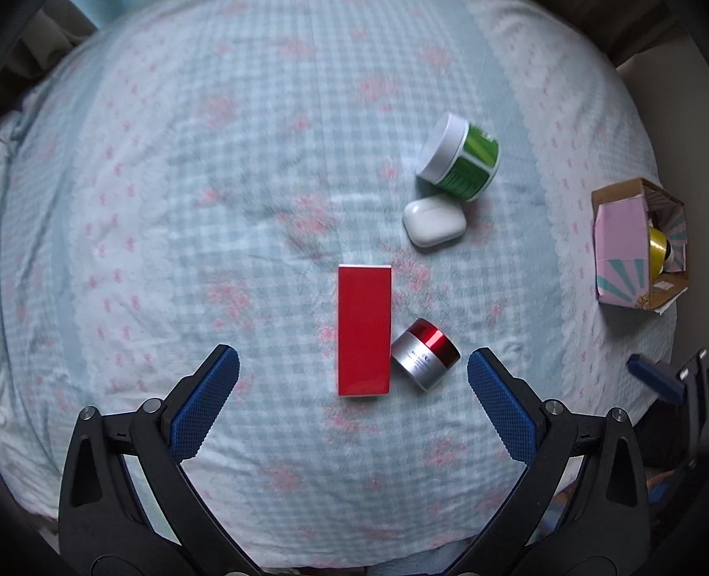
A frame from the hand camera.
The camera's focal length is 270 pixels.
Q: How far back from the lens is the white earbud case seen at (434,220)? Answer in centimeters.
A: 23.3 cm
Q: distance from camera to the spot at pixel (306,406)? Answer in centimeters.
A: 23.1 cm
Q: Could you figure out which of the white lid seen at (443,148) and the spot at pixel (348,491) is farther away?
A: the spot at pixel (348,491)
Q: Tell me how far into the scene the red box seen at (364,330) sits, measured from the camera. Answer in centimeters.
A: 20.4 cm
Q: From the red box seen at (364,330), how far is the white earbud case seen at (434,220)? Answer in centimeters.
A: 11.4 cm
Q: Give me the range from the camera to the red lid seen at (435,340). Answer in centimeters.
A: 20.7 cm
